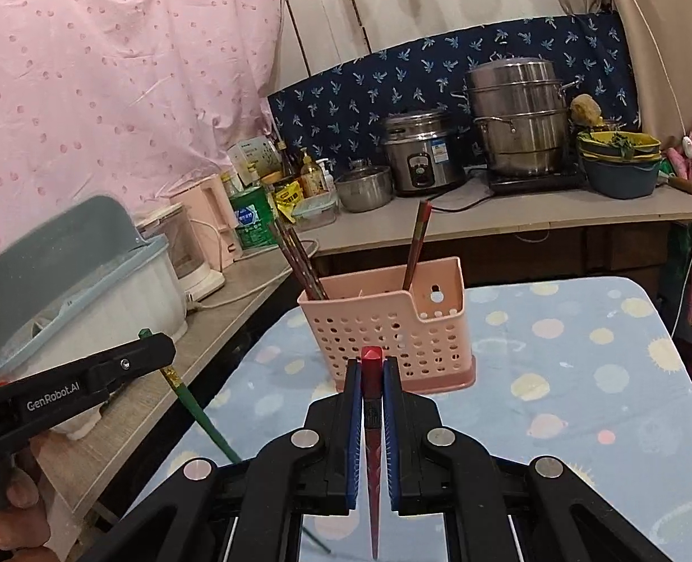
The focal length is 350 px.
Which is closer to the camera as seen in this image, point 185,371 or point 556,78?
point 185,371

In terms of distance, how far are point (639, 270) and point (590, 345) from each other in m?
0.594

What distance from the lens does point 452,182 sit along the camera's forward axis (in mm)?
1016

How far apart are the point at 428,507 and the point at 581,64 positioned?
4.384ft

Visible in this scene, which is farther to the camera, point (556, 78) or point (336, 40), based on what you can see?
point (336, 40)

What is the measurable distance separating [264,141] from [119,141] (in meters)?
0.716

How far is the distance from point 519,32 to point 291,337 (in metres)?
1.198

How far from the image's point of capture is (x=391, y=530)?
25.7cm

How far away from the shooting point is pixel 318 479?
68mm

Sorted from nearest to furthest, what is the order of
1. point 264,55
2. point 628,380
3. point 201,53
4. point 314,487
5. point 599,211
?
point 314,487, point 628,380, point 599,211, point 201,53, point 264,55

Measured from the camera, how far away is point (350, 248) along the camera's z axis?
84.7cm

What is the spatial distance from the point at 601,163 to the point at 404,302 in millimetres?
682

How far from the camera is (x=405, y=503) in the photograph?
6.1cm

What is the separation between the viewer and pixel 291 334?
2.050 ft

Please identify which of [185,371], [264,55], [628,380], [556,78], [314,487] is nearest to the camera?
[314,487]

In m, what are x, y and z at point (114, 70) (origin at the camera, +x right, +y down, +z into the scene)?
(-0.656, -0.576, 0.669)

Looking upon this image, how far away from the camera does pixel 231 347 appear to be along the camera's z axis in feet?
2.150

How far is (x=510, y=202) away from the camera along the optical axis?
0.801 m

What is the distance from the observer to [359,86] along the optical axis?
3.861ft

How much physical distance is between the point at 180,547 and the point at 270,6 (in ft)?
5.362

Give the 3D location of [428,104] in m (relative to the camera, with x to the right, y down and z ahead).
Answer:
(0.288, -0.646, 1.125)

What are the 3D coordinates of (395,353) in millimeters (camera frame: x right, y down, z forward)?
(55, 83, 389)
